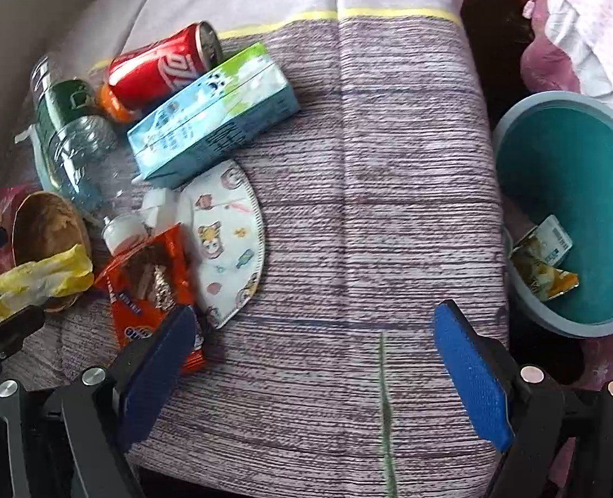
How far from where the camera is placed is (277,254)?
0.220m

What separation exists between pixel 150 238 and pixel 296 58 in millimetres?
183

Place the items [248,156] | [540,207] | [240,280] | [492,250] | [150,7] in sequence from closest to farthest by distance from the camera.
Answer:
[492,250]
[240,280]
[248,156]
[150,7]
[540,207]

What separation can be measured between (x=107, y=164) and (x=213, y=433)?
0.212 metres

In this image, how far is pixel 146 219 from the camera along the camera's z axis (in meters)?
0.233

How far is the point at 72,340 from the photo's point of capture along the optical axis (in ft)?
0.811

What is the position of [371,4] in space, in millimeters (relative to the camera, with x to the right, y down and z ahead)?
(57, -214, 238)

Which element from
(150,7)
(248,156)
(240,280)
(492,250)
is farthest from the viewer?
(150,7)

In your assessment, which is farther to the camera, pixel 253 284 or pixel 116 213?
pixel 116 213

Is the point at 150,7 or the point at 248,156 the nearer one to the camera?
the point at 248,156

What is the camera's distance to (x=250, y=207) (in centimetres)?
22.8

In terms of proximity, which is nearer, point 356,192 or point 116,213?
point 356,192

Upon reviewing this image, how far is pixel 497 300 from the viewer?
0.184 meters

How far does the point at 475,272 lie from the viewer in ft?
0.619

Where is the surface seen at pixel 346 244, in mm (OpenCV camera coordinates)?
(25, -3, 211)

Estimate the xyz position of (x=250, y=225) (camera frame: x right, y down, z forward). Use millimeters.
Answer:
(-38, -16, 225)

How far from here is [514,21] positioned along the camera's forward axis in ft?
2.351

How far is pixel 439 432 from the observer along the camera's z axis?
17.6cm

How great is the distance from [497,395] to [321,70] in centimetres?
24.7

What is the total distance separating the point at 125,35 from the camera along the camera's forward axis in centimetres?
31.2

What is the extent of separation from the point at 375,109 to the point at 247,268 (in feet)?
0.468

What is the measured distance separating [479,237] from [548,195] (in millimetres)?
300
